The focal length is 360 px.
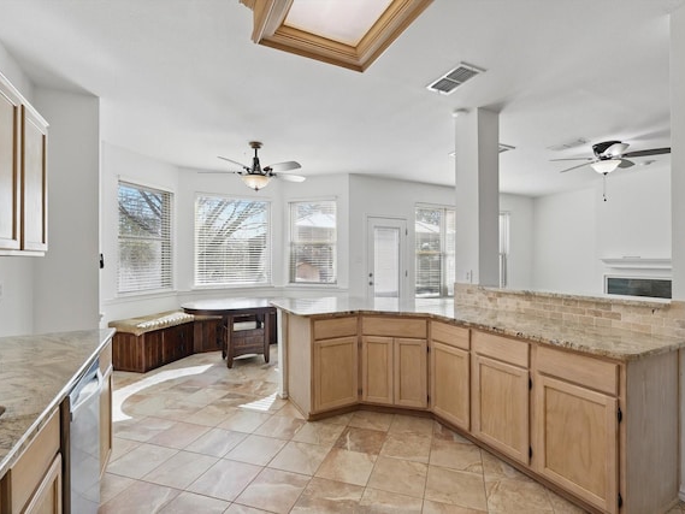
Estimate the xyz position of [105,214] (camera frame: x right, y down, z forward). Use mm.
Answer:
(-2922, -520, 4569)

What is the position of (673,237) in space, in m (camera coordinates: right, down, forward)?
(1.89, -0.11, 2.02)

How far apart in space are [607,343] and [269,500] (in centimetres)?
201

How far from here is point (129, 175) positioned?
488 cm

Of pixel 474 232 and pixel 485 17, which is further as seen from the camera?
pixel 474 232

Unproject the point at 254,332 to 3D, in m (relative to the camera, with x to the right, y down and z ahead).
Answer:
(-1.14, 0.99, 4.79)

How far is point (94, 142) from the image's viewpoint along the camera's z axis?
3.26 meters

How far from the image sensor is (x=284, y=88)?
305 cm

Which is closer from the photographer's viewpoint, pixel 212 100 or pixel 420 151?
pixel 212 100

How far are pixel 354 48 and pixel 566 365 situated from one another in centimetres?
240

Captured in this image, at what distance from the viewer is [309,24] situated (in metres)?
2.29

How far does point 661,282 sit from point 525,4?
18.0ft

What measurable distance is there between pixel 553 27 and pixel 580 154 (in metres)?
3.29

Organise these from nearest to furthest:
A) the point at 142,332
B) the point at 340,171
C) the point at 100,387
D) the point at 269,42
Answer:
the point at 100,387 → the point at 269,42 → the point at 142,332 → the point at 340,171

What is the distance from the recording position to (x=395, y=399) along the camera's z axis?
10.1 feet

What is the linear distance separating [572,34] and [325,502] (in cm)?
315

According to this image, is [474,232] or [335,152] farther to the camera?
[335,152]

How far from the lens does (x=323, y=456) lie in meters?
2.49

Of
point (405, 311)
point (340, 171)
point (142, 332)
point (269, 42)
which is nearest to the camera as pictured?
point (269, 42)

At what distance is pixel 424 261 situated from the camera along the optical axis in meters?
6.85

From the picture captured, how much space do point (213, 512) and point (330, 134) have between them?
359 cm

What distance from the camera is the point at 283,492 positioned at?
6.91 feet

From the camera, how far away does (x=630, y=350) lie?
5.63ft
